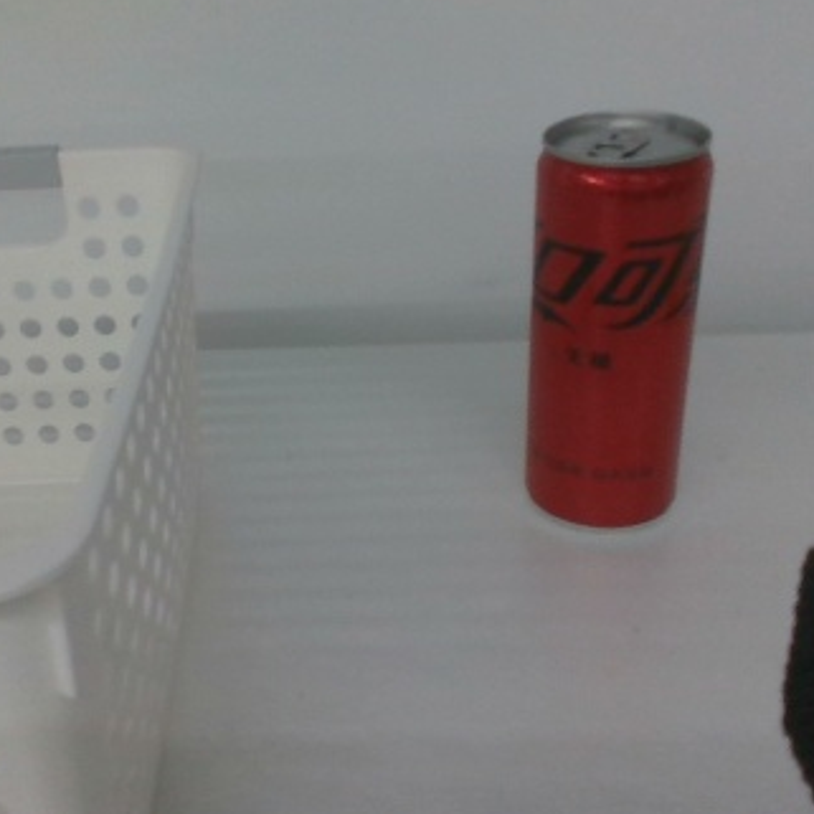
I need to move sideways to line up with the red cola can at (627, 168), and the move is 103 millimetres right.
Measured along the approach axis, the fingertips are short of the red cola can by 262 millimetres.
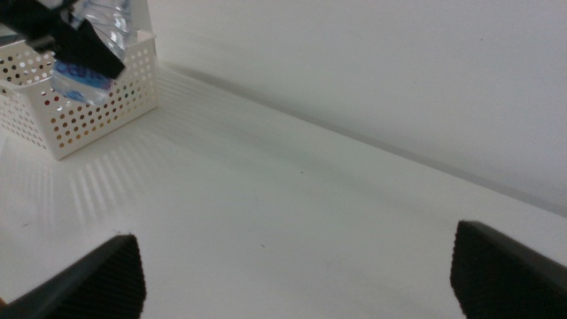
I need to move sideways to line up with the bottle at (77, 82), and the move is 239 millimetres left.
Measured along the approach axis, the fingertips are short of the bottle at (77, 82) by 353 millimetres.
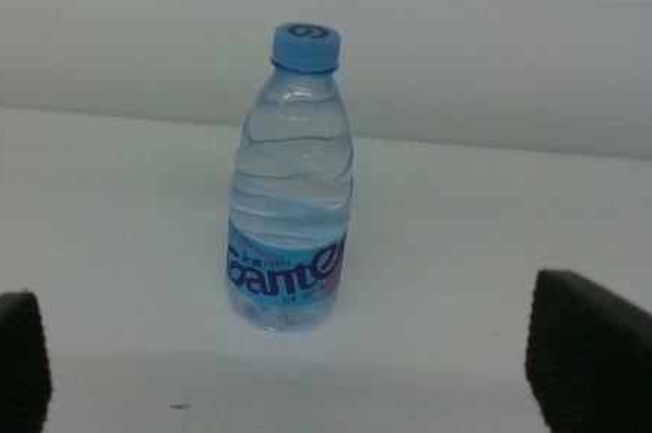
Measured along the approach axis, the fingertips are short of the bottle by 206 millimetres.
